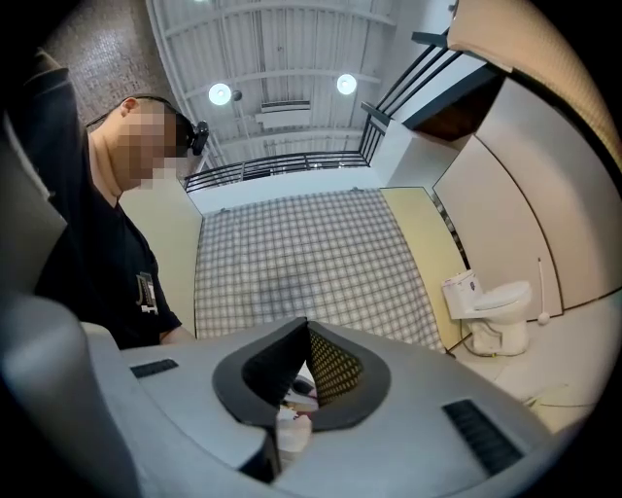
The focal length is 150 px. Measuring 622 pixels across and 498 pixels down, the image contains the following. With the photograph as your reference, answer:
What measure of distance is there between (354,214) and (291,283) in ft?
2.822

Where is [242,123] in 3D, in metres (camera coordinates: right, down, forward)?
(-1.801, -3.360, 3.061)

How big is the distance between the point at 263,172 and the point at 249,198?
0.909m

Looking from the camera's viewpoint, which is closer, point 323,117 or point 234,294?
point 234,294

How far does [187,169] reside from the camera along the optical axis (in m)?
2.981

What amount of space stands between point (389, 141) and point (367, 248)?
2.337 meters

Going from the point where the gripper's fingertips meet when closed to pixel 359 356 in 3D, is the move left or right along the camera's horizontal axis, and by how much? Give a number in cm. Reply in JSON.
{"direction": "right", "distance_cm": 3.0}

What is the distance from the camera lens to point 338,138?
344.3 centimetres

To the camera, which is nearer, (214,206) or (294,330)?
(294,330)

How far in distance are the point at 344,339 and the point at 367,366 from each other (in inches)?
0.97

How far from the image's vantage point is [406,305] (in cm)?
100.2

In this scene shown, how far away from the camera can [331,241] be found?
1226mm

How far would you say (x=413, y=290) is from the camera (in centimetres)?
105.3

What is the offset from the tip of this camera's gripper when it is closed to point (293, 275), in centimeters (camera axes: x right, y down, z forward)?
(-10.9, 16.3, 99.3)

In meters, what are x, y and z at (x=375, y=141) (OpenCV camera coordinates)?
(1.457, -2.326, 2.656)

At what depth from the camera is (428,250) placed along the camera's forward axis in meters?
1.212

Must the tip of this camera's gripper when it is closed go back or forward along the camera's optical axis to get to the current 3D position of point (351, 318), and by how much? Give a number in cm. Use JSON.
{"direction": "forward", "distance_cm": 86.5}

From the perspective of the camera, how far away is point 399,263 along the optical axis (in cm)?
115.6

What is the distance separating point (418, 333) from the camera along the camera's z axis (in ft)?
2.971

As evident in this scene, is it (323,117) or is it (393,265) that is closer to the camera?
(393,265)

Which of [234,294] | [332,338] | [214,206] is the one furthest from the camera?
[214,206]

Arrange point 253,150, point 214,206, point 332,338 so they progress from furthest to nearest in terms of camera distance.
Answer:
point 253,150 → point 214,206 → point 332,338

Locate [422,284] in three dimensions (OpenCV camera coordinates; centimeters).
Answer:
(98.1, 32.2, 107.3)

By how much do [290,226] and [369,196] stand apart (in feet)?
2.976

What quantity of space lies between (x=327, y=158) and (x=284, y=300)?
324.6 centimetres

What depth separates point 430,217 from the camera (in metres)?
1.383

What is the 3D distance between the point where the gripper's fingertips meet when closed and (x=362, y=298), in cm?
106.3
